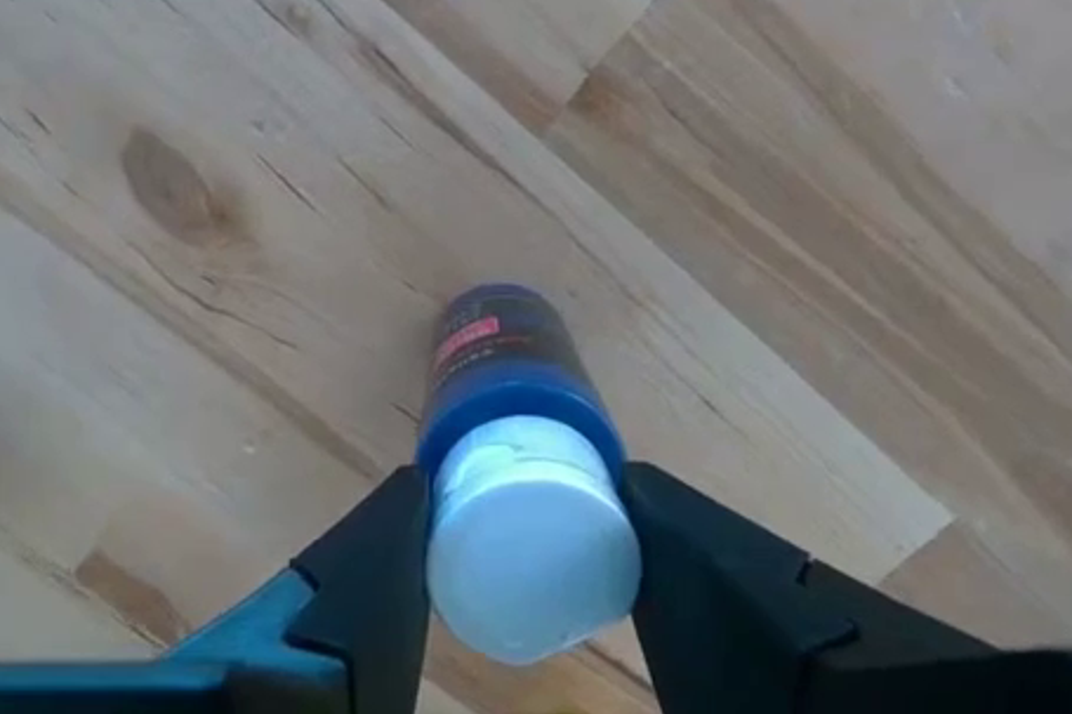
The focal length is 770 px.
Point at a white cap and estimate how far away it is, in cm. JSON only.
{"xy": [533, 552], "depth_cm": 9.4}
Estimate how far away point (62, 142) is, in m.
0.18
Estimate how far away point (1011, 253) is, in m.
0.18
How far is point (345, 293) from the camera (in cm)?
18.9
